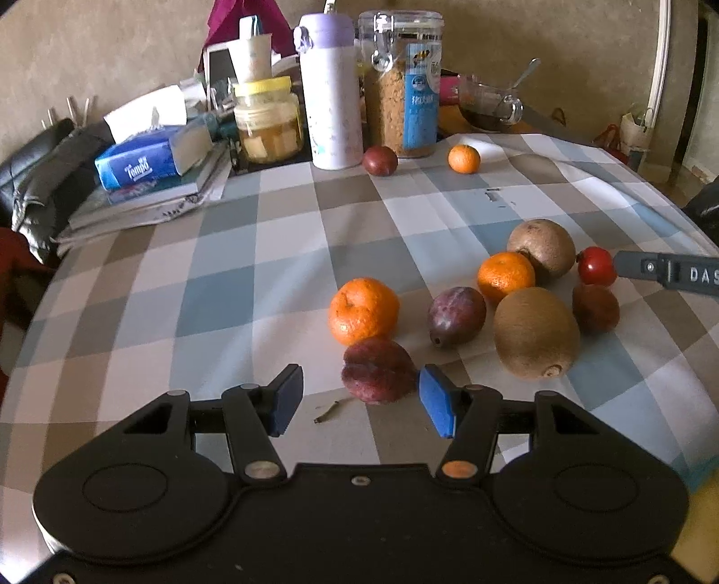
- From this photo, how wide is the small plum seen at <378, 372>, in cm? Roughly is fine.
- Probably around 4 cm.
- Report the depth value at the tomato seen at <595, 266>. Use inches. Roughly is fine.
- About 9 in from the camera.
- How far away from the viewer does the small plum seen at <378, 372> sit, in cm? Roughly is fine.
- 17 cm, roughly.
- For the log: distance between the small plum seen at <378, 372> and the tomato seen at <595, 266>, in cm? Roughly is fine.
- Just about 19 cm.
